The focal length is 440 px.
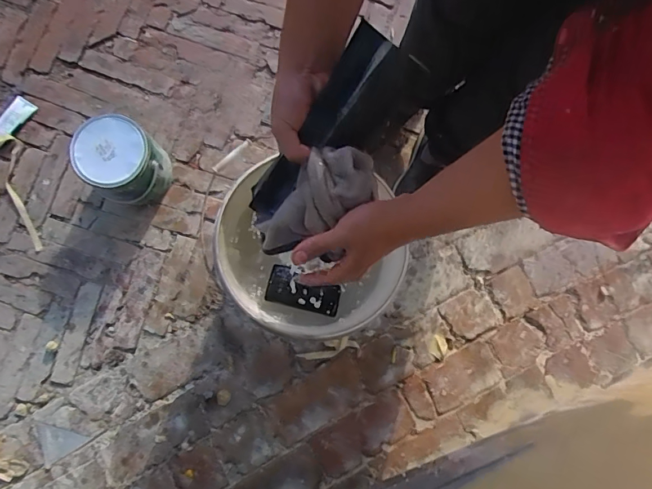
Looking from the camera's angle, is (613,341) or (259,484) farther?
(613,341)

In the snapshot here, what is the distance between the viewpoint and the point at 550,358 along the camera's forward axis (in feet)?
3.379

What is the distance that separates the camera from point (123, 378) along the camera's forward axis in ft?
3.099

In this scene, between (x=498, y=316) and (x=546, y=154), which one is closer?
(x=546, y=154)

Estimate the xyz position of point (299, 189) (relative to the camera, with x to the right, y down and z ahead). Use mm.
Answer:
(-29, -62, 487)

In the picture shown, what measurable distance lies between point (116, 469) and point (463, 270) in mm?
878

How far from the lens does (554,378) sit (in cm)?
102.2

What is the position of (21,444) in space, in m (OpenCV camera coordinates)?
(-0.607, 0.397, 0.868)

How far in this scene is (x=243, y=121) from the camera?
105.7 cm

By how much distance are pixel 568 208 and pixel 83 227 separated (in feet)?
3.211

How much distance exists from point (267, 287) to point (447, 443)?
1.904 ft

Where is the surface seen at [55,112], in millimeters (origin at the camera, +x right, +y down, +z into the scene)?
(-631, -308, 1017)

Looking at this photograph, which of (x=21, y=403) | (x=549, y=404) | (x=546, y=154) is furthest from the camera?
(x=549, y=404)

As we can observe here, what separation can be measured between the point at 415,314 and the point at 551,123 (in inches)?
30.42

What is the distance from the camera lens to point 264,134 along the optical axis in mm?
1058

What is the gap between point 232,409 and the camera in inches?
37.88

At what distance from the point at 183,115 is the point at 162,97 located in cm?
6.6

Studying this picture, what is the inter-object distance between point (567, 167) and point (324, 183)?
23.0cm

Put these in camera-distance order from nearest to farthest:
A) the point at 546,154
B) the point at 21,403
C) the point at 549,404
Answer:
1. the point at 546,154
2. the point at 21,403
3. the point at 549,404

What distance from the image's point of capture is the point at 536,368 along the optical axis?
3.364 ft

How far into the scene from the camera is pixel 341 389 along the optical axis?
0.996 metres

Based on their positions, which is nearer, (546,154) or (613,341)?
(546,154)

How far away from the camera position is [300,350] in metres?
1.018
